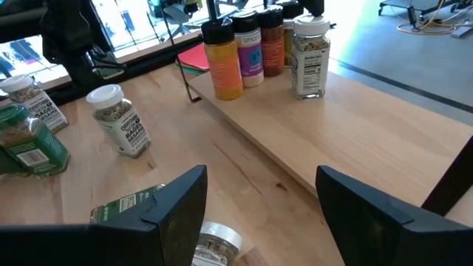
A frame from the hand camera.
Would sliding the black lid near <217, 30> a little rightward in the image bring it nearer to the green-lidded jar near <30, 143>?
No
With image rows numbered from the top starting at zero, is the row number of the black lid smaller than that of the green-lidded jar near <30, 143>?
Yes
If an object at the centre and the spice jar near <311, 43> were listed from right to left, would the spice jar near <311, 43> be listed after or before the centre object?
Before
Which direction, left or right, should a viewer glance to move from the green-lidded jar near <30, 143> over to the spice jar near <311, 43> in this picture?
Right
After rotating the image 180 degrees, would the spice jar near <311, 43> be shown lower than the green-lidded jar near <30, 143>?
Yes
